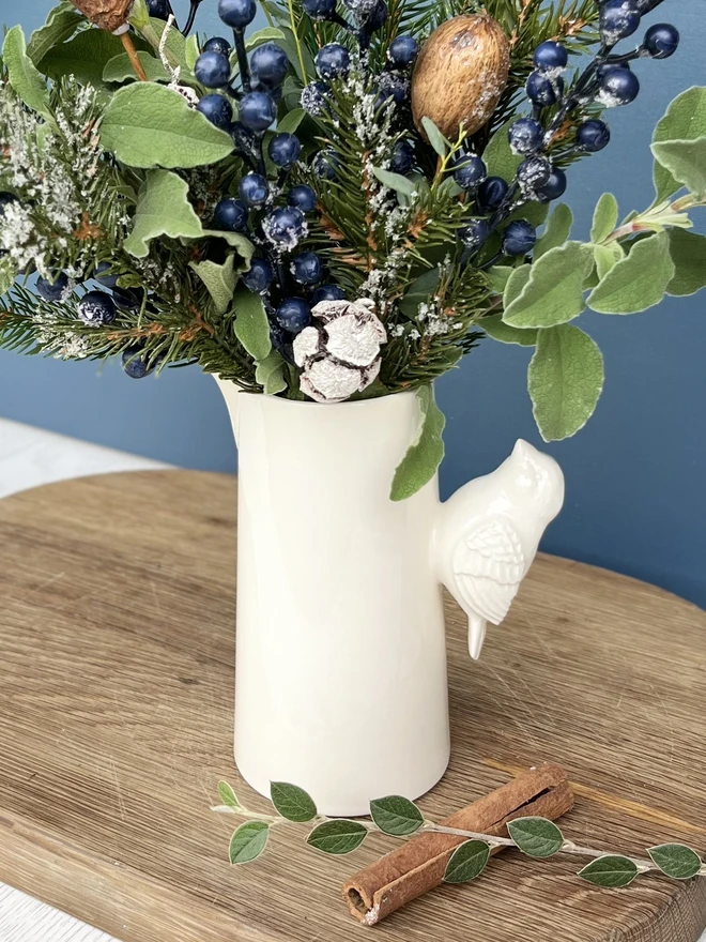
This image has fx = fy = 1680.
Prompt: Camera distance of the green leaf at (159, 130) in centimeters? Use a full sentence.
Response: The green leaf at (159, 130) has a depth from the camera of 48.8 cm.

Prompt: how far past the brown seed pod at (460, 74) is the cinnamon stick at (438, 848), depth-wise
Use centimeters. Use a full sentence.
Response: The cinnamon stick at (438, 848) sits deeper in the scene than the brown seed pod at (460, 74), by 8.5 cm.

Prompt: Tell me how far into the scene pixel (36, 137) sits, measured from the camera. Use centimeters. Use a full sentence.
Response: The range from the camera to pixel (36, 137) is 49.6 cm.

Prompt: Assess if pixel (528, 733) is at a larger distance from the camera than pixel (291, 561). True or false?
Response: True.

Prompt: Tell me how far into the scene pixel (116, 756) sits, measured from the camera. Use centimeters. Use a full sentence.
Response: Looking through the camera, pixel (116, 756) is about 64.6 cm away.

